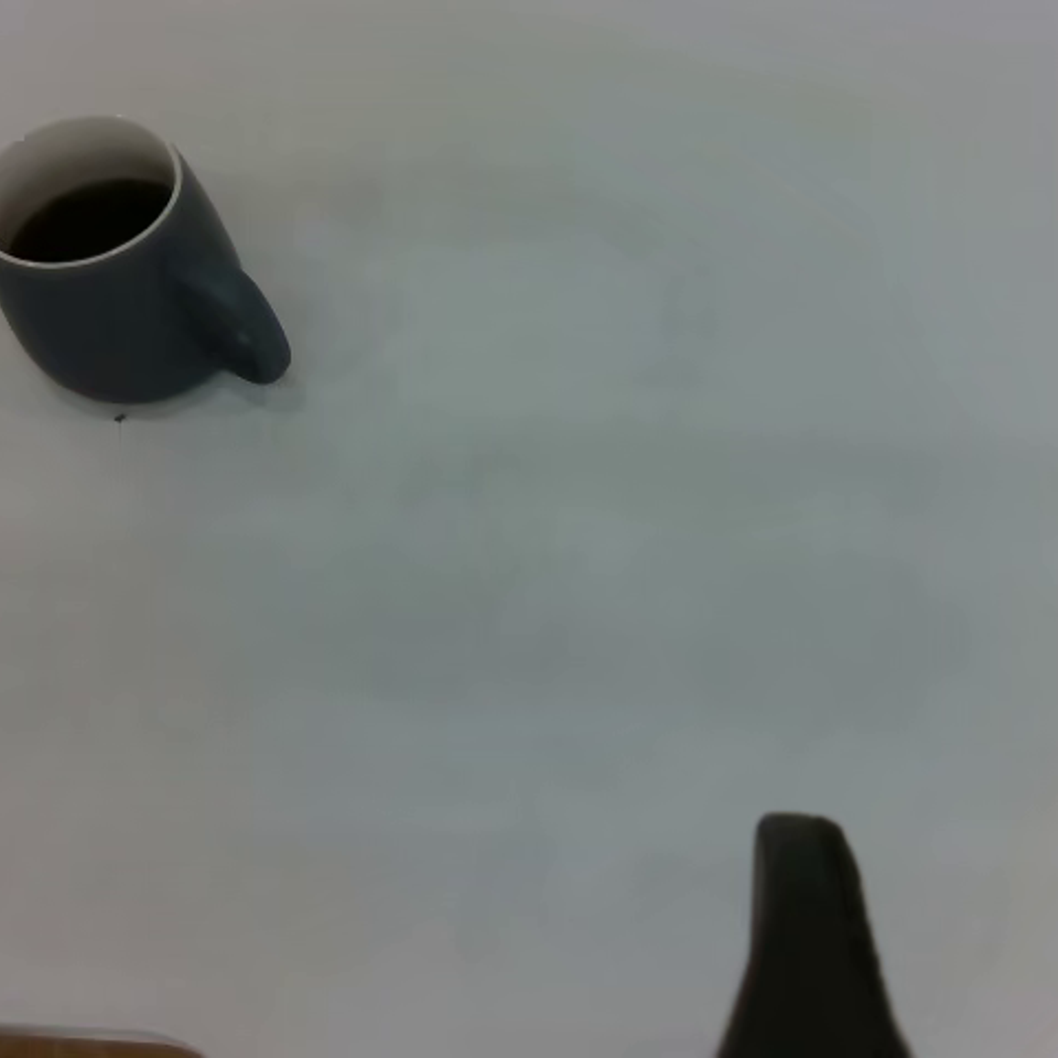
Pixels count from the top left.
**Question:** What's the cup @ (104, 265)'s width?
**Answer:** 9.4 centimetres

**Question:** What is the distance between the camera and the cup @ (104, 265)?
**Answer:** 49.9 centimetres

